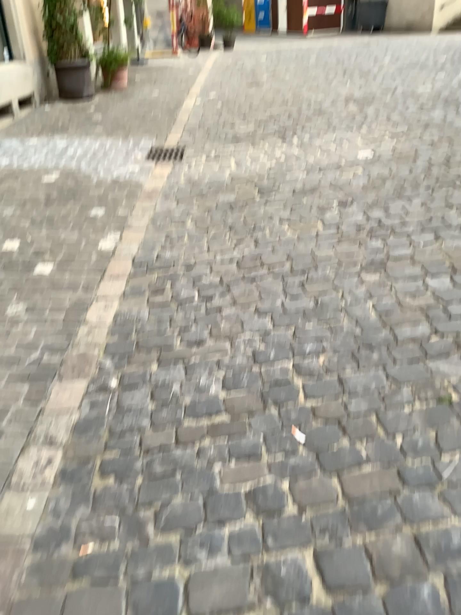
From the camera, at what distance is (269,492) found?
1678 mm

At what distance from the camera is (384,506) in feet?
5.21

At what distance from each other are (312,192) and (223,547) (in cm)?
298

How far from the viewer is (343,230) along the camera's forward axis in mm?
3312

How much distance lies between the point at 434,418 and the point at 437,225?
1739 millimetres

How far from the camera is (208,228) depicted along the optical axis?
356 cm

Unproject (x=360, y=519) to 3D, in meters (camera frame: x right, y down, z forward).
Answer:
(0.39, 0.65, 1.56)

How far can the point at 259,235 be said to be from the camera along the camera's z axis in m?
3.38

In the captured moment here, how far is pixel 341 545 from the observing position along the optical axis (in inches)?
58.8

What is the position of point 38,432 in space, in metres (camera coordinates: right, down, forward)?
(-0.75, 0.49, 1.99)

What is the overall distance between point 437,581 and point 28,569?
3.82ft

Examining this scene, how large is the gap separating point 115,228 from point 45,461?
207 centimetres

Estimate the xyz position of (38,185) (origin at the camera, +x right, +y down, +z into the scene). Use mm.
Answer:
(-1655, -1035, 4383)

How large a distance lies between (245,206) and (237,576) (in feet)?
9.28

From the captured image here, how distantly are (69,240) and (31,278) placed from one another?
0.54 meters

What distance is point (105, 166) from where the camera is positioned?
4840mm

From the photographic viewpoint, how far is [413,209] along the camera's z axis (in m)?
3.50

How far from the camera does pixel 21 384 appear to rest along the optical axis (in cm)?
221
